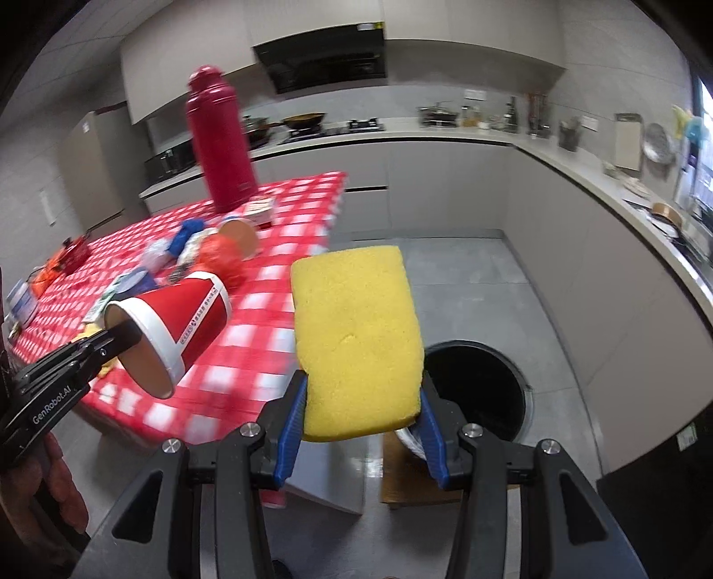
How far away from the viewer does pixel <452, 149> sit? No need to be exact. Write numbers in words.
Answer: one hundred forty-six centimetres
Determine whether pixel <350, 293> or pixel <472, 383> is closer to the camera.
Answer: pixel <350, 293>
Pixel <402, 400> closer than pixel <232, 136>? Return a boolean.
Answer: true
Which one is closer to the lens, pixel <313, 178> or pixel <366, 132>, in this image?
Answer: pixel <313, 178>
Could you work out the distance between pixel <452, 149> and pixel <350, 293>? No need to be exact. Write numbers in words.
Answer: one hundred seventy-seven centimetres
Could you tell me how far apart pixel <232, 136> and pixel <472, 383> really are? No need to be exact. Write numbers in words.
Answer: seventy-four centimetres
